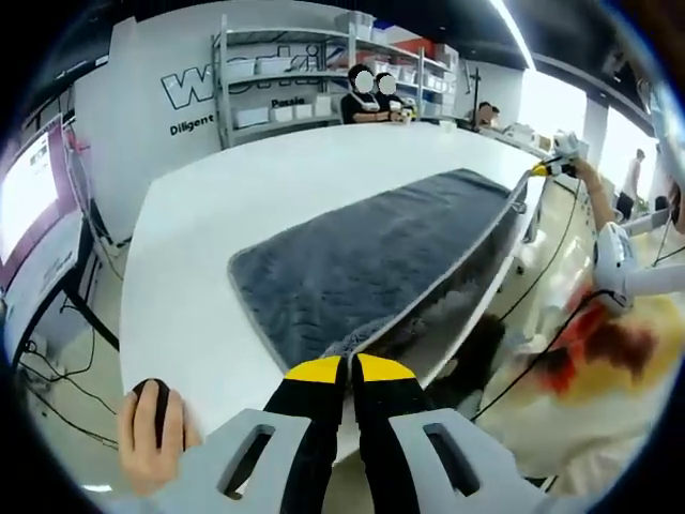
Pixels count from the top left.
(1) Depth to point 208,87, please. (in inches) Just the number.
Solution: 62.7
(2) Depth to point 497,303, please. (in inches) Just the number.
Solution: 45.4
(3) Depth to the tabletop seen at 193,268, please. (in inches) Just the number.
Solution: 11.2
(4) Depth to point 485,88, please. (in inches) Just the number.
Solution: 136.1
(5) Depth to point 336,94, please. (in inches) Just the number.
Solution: 92.3
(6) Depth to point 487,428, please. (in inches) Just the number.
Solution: 9.8
